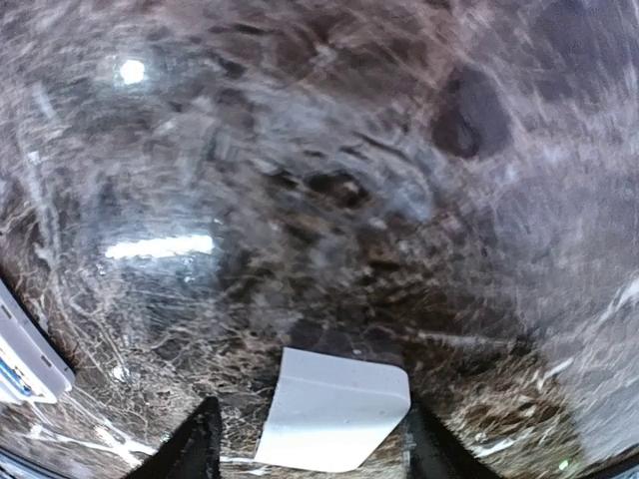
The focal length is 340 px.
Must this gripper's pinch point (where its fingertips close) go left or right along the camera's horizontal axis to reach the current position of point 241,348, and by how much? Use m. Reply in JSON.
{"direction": "left", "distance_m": 0.018}

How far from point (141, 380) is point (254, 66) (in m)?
0.098

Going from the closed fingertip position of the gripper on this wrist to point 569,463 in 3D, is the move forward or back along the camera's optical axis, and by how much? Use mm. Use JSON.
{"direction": "forward", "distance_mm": 41}

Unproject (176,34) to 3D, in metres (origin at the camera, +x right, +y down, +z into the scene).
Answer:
(-0.023, -0.035, 0.048)

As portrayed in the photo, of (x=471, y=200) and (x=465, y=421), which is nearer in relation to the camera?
(x=471, y=200)

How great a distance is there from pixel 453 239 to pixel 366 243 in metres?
0.018

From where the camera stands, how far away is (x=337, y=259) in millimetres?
68

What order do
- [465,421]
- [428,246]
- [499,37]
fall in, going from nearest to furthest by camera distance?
[499,37]
[428,246]
[465,421]

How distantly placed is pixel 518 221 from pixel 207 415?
91 mm

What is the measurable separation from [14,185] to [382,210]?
0.288 ft

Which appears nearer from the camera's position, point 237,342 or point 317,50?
point 317,50

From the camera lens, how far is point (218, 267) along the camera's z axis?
0.232 ft

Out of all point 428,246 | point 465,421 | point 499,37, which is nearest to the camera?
point 499,37

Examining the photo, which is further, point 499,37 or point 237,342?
point 237,342

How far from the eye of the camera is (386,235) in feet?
0.213

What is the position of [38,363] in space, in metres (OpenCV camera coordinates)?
(-0.091, 0.041, 0.084)

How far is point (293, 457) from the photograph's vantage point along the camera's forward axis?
0.309ft

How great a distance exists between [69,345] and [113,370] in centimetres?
1.8

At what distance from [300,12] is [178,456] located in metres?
0.090

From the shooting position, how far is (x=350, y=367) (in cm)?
8.1

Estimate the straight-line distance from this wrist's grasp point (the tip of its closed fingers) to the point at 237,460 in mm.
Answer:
59

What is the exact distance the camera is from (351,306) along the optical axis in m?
0.074

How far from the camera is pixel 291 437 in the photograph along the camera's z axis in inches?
3.37

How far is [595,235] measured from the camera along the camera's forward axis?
0.202 ft

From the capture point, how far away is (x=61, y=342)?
0.091m

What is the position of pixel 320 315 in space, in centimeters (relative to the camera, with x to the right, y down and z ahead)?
(0.2, 1.7, 7.6)

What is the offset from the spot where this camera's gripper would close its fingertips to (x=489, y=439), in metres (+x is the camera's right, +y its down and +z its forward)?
(0.071, 0.028, 0.014)
